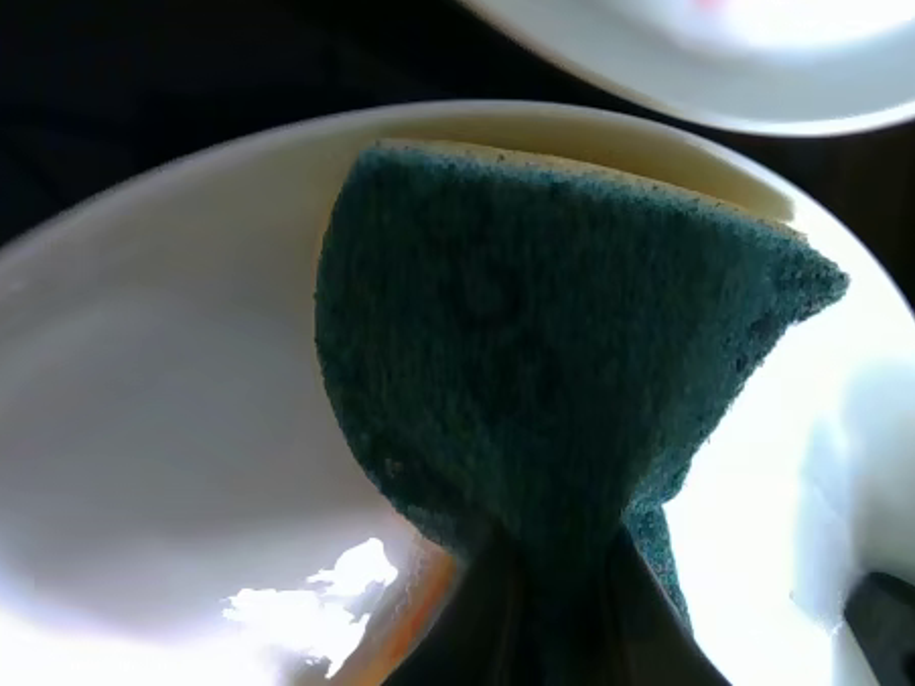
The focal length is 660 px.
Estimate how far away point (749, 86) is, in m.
0.104
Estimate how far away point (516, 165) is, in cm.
8.9
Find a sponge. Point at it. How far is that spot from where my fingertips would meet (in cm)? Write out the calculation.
Where the fingertips would meet: at (551, 555), depth ~ 9.5 cm
Sponge: at (560, 301), depth ~ 9.2 cm
Ahead = object depth - fingertip depth = 9.2 - 9.5 = -0.3 cm
Right of the fingertips ~ 0.1 cm
Down from the fingertips ~ -3.7 cm
Distance = sqrt(ahead**2 + right**2 + down**2) = sqrt((-0.3)**2 + 0.1**2 + (-3.7)**2) = 3.7 cm
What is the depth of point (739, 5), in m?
0.103
